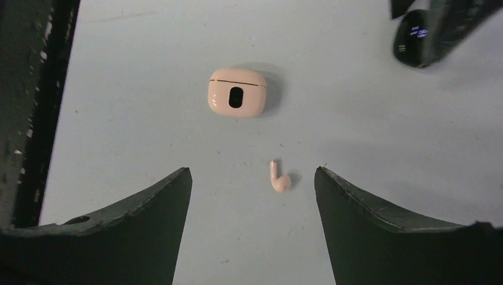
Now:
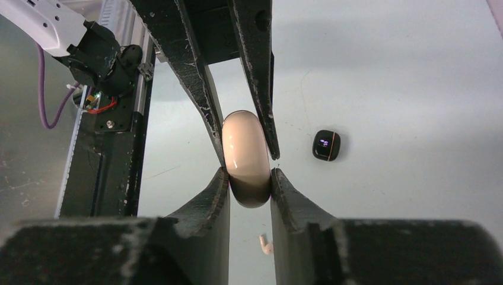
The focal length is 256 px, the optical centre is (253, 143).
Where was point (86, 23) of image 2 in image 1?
out of view
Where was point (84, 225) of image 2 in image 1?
on the gripper
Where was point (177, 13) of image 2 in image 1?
out of view
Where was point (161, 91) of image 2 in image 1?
out of view
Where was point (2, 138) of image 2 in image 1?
out of view
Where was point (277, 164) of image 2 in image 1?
[325, 52]
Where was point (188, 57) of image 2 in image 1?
out of view
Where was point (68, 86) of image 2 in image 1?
out of view
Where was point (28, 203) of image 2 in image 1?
out of view
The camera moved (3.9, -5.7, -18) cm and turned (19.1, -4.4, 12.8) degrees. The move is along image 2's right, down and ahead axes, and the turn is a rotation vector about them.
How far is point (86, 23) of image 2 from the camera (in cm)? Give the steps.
Match in image 1: out of view, so can't triangulate
Depth by eye: about 37.8 cm
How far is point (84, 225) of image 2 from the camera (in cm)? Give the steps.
Match in image 1: it moves with the camera, so can't triangulate
Depth by eye: about 3.4 cm
